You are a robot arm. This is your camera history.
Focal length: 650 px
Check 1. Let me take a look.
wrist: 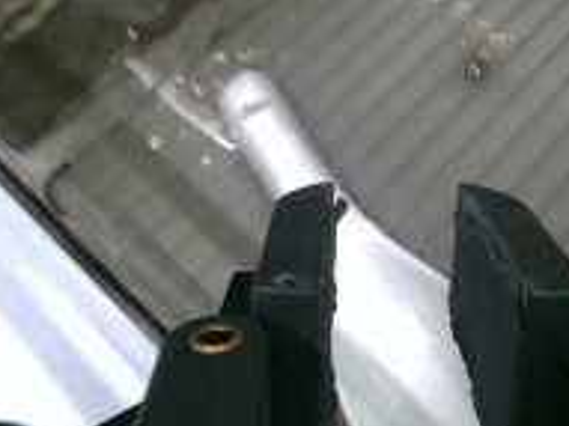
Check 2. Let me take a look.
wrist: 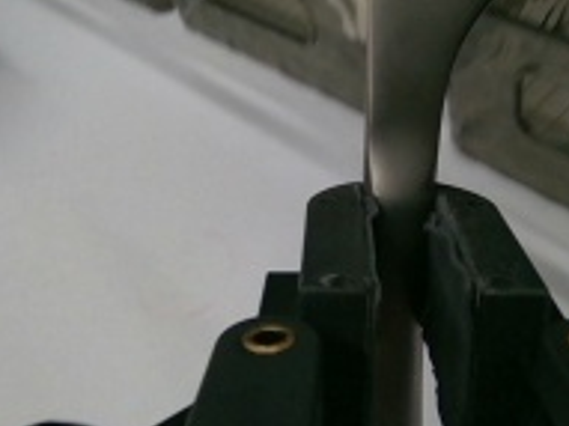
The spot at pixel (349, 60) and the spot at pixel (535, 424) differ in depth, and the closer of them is the spot at pixel (535, 424).
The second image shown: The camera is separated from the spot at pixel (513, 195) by 23.4 cm.
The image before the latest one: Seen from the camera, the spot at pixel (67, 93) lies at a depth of 21.4 cm.
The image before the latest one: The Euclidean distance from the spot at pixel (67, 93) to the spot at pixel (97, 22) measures 2.8 cm.
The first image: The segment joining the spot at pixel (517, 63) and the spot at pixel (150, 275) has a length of 13.7 cm.
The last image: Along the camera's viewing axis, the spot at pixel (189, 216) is 27.2 cm out.
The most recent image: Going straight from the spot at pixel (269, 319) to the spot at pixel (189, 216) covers 20.7 cm.
